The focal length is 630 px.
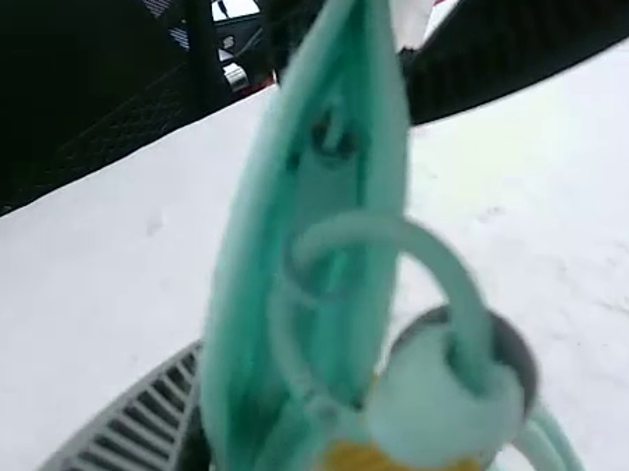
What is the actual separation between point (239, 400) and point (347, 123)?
0.168ft

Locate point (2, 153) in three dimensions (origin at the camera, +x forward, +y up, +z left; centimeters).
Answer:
(72.3, 9.6, 36.7)

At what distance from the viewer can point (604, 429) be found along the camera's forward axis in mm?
282

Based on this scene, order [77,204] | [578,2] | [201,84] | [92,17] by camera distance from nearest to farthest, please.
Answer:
[578,2], [77,204], [92,17], [201,84]

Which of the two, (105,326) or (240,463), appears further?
(105,326)

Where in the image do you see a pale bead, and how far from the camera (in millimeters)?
(446, 397), 92 millimeters

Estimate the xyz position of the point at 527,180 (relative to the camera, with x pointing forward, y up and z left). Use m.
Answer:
(0.422, 0.036, -0.139)

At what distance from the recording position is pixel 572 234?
37.6cm

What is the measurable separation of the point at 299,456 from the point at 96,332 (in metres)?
0.31

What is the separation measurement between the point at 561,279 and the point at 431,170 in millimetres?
130

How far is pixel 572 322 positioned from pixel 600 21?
26.3 cm

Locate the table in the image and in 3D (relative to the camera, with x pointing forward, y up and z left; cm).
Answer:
[2,356], at (38.3, -7.5, 19.4)

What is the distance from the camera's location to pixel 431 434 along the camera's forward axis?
94 millimetres

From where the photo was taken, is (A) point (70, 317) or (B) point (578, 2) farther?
(A) point (70, 317)

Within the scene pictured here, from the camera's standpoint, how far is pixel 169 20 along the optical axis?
76.6 cm

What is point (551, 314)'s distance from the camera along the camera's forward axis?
0.33 meters

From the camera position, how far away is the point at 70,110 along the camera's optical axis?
744mm

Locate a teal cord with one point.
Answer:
[391,244]

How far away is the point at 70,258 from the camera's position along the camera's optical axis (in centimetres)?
44.6

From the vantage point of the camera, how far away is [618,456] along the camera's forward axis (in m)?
0.27
